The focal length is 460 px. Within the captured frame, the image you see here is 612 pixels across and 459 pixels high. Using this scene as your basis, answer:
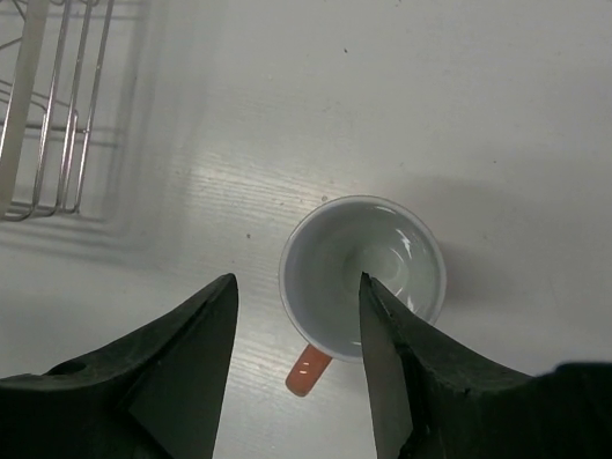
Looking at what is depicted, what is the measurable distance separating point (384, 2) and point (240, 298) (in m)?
0.24

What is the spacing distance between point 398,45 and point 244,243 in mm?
185

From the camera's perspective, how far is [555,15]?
309mm

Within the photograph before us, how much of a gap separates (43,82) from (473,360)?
0.43 metres

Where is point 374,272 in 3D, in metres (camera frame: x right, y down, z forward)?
(0.048, 0.030, 0.320)

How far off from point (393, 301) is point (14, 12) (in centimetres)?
45.3

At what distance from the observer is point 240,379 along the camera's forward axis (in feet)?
1.10

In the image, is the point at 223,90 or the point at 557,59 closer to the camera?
the point at 557,59

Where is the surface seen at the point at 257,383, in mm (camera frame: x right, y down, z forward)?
(-36, 113, 332)

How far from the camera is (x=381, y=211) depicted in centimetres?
23.0

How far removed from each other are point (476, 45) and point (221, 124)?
19.6 centimetres

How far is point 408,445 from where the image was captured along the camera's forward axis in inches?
2.94

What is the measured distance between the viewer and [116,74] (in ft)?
1.24

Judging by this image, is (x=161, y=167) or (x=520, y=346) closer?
(x=520, y=346)

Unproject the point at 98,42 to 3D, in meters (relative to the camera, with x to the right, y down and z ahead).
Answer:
(-0.176, -0.159, 0.385)

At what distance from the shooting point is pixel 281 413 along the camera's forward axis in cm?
32.7

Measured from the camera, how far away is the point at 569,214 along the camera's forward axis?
0.975ft

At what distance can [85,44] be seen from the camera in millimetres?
387

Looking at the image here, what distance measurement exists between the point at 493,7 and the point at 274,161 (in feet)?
0.63

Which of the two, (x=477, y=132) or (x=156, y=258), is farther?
(x=156, y=258)

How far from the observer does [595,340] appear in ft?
0.94
